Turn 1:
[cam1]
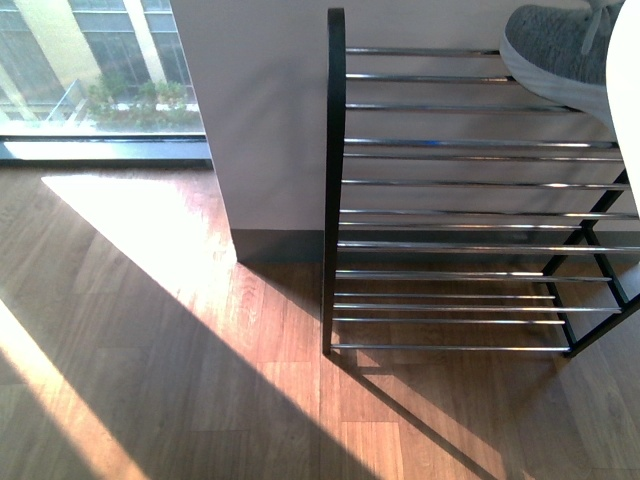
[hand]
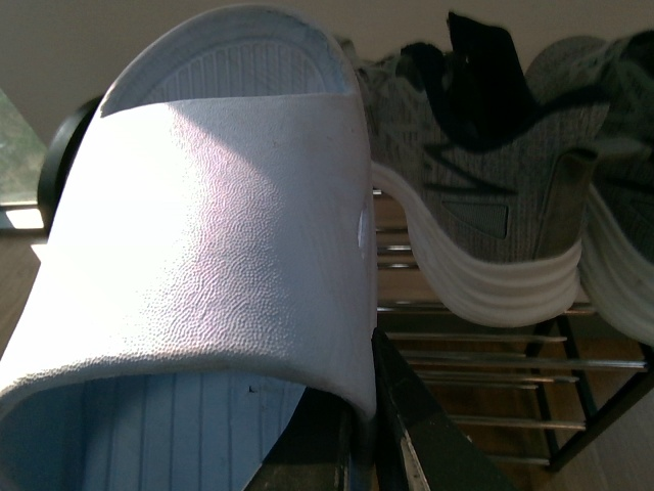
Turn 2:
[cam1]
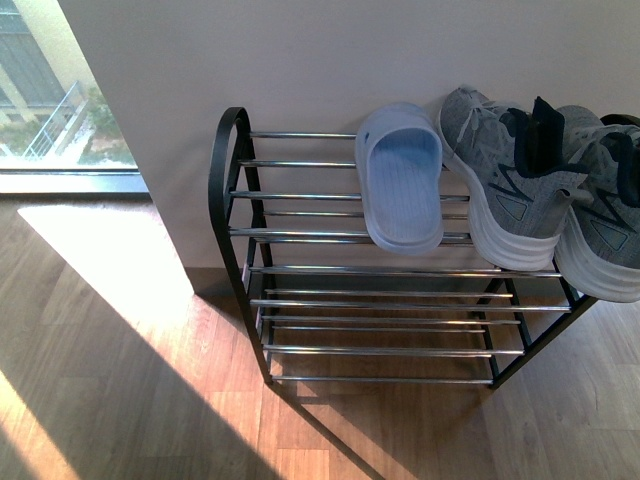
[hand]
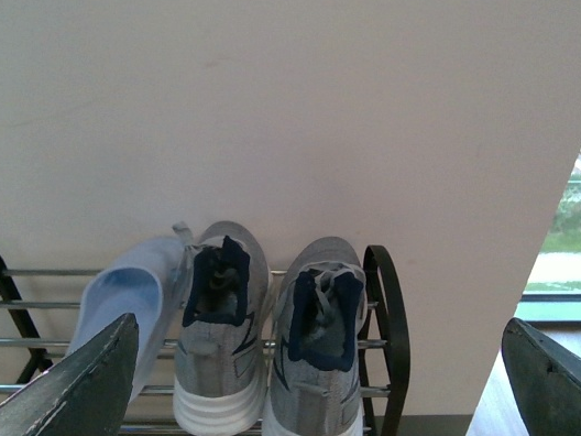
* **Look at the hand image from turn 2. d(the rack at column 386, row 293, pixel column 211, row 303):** 15.6 cm
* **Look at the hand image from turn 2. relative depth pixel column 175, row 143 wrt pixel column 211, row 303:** 15.6 cm
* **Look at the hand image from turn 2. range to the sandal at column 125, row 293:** 40.8 cm
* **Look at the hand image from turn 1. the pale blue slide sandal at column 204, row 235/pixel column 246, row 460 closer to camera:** The pale blue slide sandal at column 204, row 235
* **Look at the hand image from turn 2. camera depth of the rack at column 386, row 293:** 39.4 cm
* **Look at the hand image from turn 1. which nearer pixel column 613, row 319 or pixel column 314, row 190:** Pixel column 314, row 190
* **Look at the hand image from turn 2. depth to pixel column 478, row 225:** 56.6 cm
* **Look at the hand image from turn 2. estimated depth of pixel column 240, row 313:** 36.2 cm
